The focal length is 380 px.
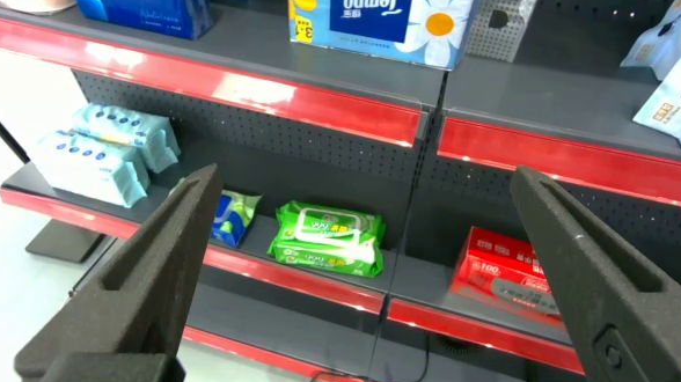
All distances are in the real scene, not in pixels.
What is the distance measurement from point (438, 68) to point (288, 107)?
17.5cm

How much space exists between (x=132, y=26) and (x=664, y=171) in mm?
581

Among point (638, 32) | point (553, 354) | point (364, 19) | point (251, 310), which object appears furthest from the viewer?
point (251, 310)

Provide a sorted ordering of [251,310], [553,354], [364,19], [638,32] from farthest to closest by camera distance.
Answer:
[251,310] → [553,354] → [638,32] → [364,19]

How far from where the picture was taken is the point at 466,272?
629 mm

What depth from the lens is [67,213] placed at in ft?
2.440

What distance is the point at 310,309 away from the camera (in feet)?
3.202

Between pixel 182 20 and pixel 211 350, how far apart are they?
2.968 ft

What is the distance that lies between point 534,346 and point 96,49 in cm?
76.8

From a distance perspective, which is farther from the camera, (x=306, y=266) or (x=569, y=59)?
(x=306, y=266)

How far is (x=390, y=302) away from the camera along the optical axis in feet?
2.186

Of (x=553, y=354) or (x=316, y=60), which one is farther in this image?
(x=553, y=354)

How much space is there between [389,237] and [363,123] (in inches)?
14.88

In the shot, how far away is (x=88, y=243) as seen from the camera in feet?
3.769

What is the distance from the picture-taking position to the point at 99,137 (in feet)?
2.436

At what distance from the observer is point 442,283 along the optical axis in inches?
27.09

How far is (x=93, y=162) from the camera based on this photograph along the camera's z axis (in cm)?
68.6

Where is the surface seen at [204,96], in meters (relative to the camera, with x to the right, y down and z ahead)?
(-0.152, -0.105, 0.424)

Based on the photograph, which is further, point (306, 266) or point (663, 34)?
point (306, 266)

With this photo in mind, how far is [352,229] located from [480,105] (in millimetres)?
345

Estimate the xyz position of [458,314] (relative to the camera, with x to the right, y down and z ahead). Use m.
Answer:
(0.201, 0.212, 0.651)

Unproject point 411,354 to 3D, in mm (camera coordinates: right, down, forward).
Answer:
(170, 394, 910)

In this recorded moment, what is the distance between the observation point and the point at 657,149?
1.145 ft
